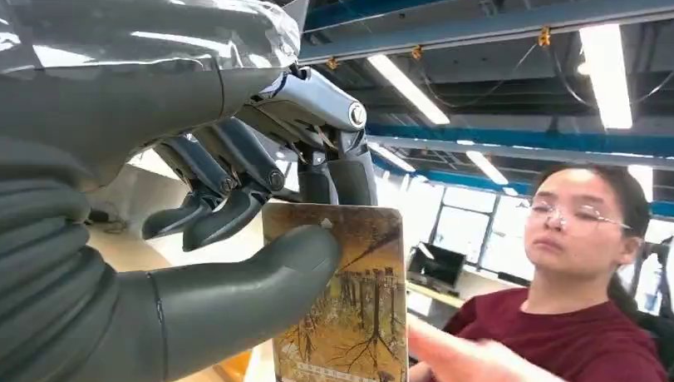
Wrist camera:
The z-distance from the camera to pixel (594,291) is fifty-four centimetres.
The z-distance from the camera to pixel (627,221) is fifty-two centimetres.
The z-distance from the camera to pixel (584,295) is fifty-four centimetres.
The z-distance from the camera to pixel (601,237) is fifty-two centimetres.
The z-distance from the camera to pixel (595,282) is fifty-four centimetres.
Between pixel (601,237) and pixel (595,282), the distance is seven centimetres.
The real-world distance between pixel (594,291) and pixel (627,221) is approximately twelve centimetres.
